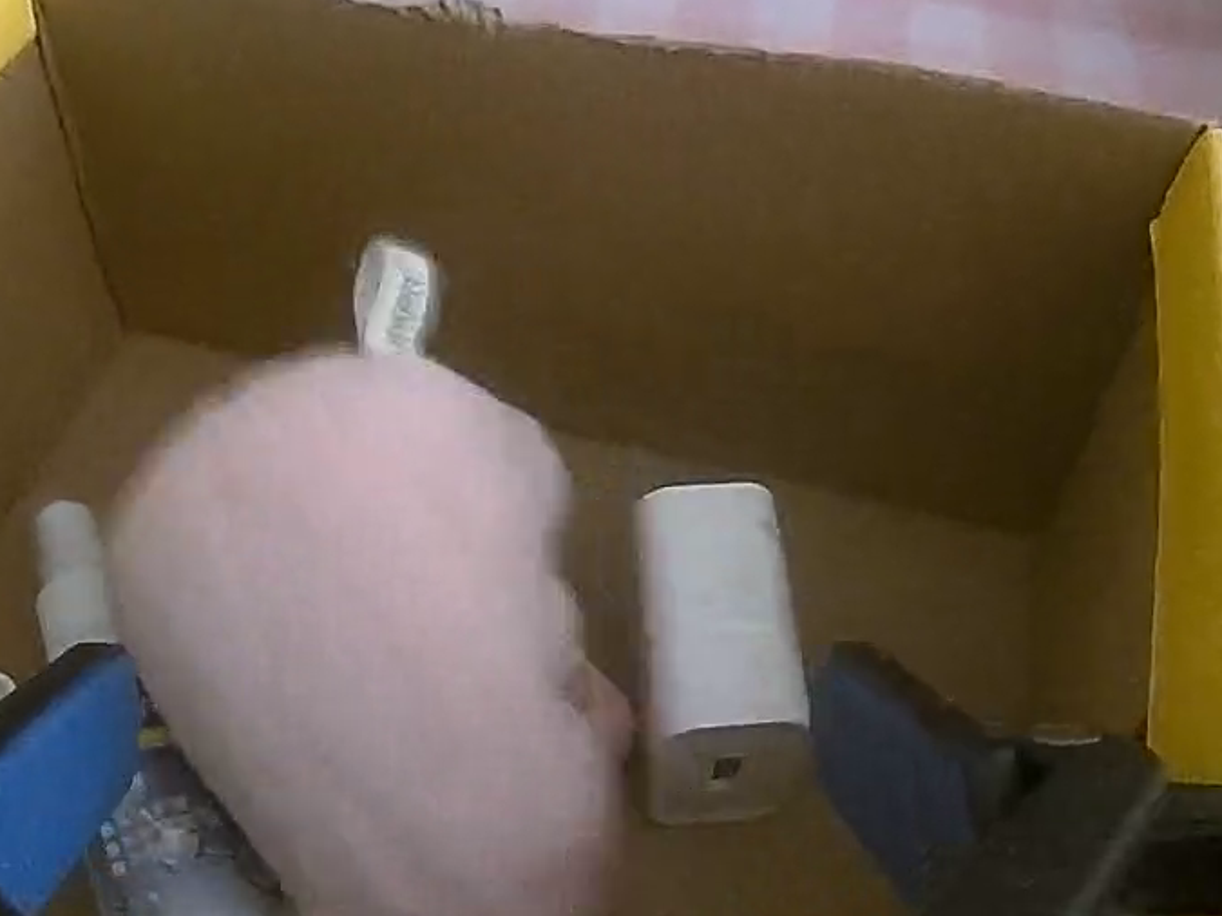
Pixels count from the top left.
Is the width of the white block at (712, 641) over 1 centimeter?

Yes.

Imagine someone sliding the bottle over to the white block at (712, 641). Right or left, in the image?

Right.

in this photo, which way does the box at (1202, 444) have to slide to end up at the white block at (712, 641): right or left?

Left.

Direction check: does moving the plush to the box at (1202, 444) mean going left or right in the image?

Right.

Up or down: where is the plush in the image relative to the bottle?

Up.

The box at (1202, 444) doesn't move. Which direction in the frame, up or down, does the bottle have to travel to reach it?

Up.

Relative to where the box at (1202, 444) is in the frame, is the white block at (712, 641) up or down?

Down.

